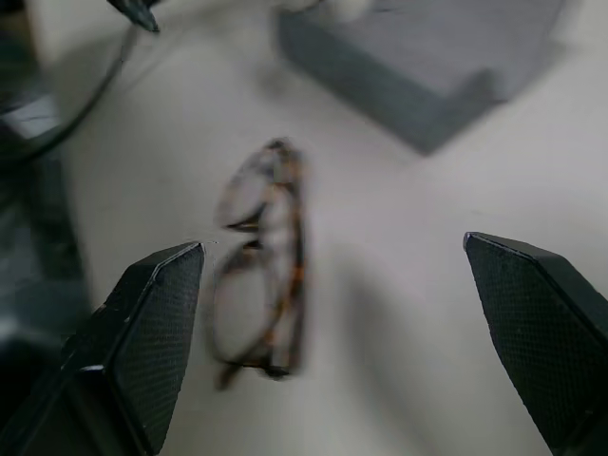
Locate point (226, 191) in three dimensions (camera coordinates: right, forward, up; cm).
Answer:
(-4.2, 21.6, 2.0)

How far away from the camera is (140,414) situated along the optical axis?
62mm

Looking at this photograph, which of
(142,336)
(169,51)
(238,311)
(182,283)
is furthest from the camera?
(169,51)

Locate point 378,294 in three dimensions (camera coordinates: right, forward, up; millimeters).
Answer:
(34, 161, -30)

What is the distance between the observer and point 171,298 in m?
0.077

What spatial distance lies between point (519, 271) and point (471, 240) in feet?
0.076

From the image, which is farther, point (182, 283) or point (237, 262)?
point (237, 262)

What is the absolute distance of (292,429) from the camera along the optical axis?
0.137 metres

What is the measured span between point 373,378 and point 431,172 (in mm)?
109

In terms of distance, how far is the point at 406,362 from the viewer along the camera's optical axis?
141 millimetres

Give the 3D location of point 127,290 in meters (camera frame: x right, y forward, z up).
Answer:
(-0.031, 0.067, -0.012)

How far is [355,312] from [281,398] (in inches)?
1.81

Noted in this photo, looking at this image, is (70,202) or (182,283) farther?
(70,202)

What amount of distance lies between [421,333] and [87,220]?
199mm

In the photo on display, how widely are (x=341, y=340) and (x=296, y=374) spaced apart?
2.3 centimetres

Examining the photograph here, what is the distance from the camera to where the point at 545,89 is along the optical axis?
0.209 m

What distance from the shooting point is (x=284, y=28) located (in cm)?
25.3

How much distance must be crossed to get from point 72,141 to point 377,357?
10.33 inches

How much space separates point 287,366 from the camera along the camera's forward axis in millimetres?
151

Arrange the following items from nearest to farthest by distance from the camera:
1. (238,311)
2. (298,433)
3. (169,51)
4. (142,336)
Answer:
(142,336)
(298,433)
(238,311)
(169,51)

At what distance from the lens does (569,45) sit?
0.223 metres

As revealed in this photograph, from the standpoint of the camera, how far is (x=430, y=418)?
127mm

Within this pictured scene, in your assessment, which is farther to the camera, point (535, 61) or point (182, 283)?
point (535, 61)
